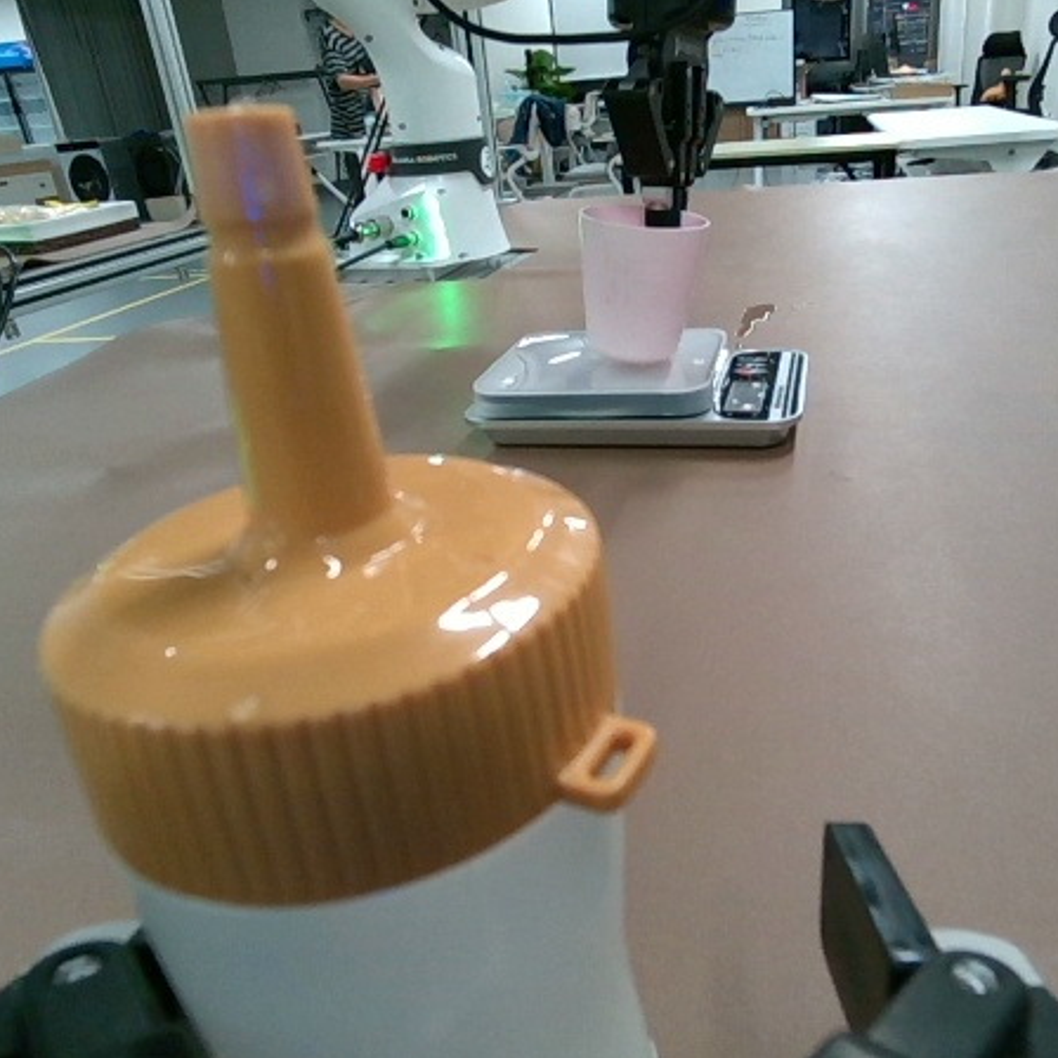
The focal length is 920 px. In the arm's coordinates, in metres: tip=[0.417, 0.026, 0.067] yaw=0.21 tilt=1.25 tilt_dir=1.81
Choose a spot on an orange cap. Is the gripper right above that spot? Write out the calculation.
Orange cap: pixel (331, 678)
Going straight down, the gripper lands: below the image
Error right in the image ≈ -0.005 m
Error up in the image ≈ -0.065 m (measured in the arm's xy plane; from this camera angle, the point appears above the landing spot)
Image right, in the arm's axes = (cos(yaw), sin(yaw)) = (cos(0.21), sin(0.21)) = (0.978, 0.208)
Image up, in the arm's axes = (-sin(yaw), cos(yaw)) = (-0.208, 0.978)
Move = error right × image right + error up × image up = -0.005 × (0.978, 0.208) + (-0.065) × (-0.208, 0.978) = (0.009, -0.065) m
Goal = tip + move = (0.417, 0.026) + (0.009, -0.065) = (0.426, -0.039) m
Length of the move = √(0.009² + (-0.065)²) = 0.066 m
Lined up (within 0.02 m)? 0.066 ≥ 0.02, so no
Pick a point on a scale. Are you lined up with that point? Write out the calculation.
Scale: pixel (553, 390)
Going straight down, the gripper lands: below the image
Error right in the image ≈ -0.028 m
Error up in the image ≈ 0.390 m
Image right, in the arm's axes = (cos(yaw), sin(yaw)) = (cos(0.21), sin(0.21)) = (0.978, 0.208)
Image up, in the arm's axes = (-sin(yaw), cos(yaw)) = (-0.208, 0.978)
Move = error right × image right + error up × image up = -0.028 × (0.978, 0.208) + 0.390 × (-0.208, 0.978) = (-0.109, 0.376) m
Goal = tip + move = (0.417, 0.026) + (-0.109, 0.376) = (0.308, 0.402) m
Length of the move = √((-0.109)² + 0.376²) = 0.391 m
Lined up (within 0.02 m)? 0.391 ≥ 0.02, so no
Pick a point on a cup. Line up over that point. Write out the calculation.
Cup: pixel (636, 268)
Going straight down, the gripper lands: below the image
Error right in the image ≈ 0.026 m
Error up in the image ≈ 0.423 m
Image right, in the arm's axes = (cos(yaw), sin(yaw)) = (cos(0.21), sin(0.21)) = (0.978, 0.208)
Image up, in the arm's axes = (-sin(yaw), cos(yaw)) = (-0.208, 0.978)
Move = error right × image right + error up × image up = 0.026 × (0.978, 0.208) + 0.423 × (-0.208, 0.978) = (-0.063, 0.419) m
Goal = tip + move = (0.417, 0.026) + (-0.063, 0.419) = (0.354, 0.445) m
Length of the move = √((-0.063)² + 0.419²) = 0.424 m
Lined up before the move (within 0.02 m)? 0.424 ≥ 0.02, so no
